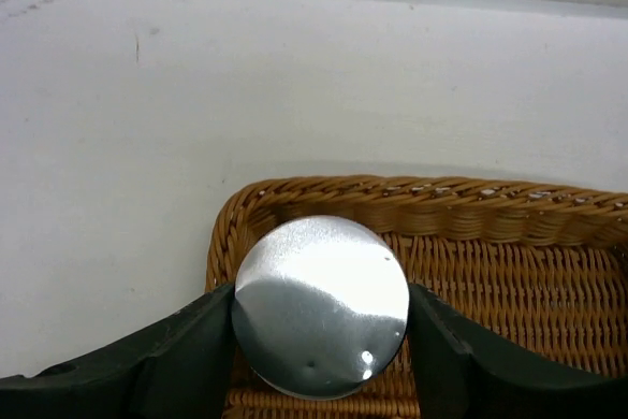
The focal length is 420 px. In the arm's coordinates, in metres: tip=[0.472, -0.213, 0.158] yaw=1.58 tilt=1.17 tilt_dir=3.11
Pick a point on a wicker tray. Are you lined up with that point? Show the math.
Wicker tray: at (505, 202)
Where the gripper would land if it went straight down: (322, 293)
Error right in the picture: about 0.112 m
Error up in the picture: about 0.068 m
Picture right, in the arm's axes = (cos(yaw), sin(yaw)) = (cos(1.58), sin(1.58)) = (-0.009, 1.000)
Picture up, in the arm's axes = (-sin(yaw), cos(yaw)) = (-1.000, -0.009)
Move = error right * picture right + error up * picture up = 0.112 * (-0.009, 1.000) + 0.068 * (-1.000, -0.009) = (-0.069, 0.111) m
Target = tip + move = (0.472, -0.213) + (-0.069, 0.111) = (0.403, -0.102) m
Distance to move = sqrt((-0.069)^2 + 0.111^2) = 0.131 m
Lined up (within 0.02 m)? 0.131 >= 0.02, so no
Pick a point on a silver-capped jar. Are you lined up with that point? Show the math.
Silver-capped jar: at (316, 273)
Where the gripper would land if it went straight down: (322, 293)
Error right in the picture: about -0.003 m
Error up in the picture: about 0.002 m
Picture right, in the arm's axes = (cos(yaw), sin(yaw)) = (cos(1.58), sin(1.58)) = (-0.009, 1.000)
Picture up, in the arm's axes = (-sin(yaw), cos(yaw)) = (-1.000, -0.009)
Move = error right * picture right + error up * picture up = -0.003 * (-0.009, 1.000) + 0.002 * (-1.000, -0.009) = (-0.002, -0.003) m
Target = tip + move = (0.472, -0.213) + (-0.002, -0.003) = (0.470, -0.216) m
Distance to move = sqrt((-0.002)^2 + (-0.003)^2) = 0.004 m
Lined up (within 0.02 m)? 0.004 < 0.02, so yes
